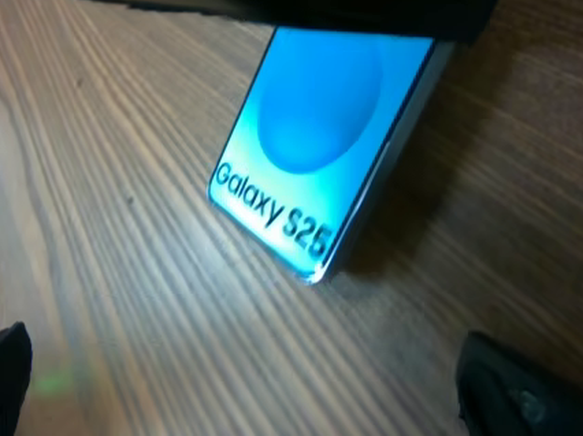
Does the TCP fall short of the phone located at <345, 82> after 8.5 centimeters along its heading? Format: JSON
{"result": false}
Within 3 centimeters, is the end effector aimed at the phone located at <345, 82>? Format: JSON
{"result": false}
